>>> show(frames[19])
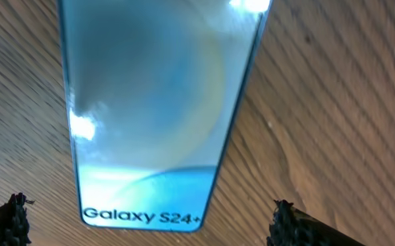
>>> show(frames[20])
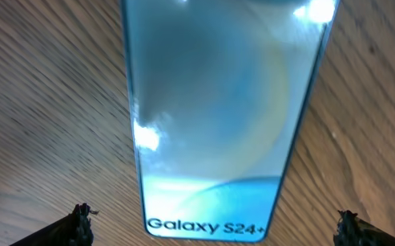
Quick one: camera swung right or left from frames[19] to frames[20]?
Left

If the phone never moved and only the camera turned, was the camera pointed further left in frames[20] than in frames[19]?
Yes

